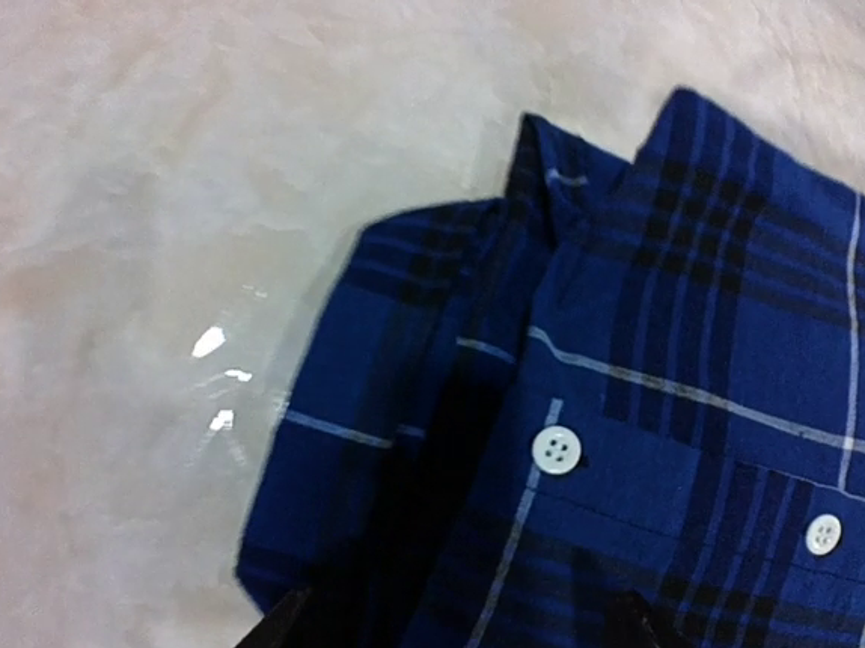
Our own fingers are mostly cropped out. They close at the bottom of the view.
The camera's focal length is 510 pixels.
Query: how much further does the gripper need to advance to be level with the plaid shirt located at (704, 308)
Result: 7.4cm.
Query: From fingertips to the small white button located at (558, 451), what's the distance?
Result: 5.5cm.
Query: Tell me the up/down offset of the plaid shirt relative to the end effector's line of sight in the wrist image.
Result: 3.9cm up.
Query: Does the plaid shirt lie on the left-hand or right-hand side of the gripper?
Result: Right.
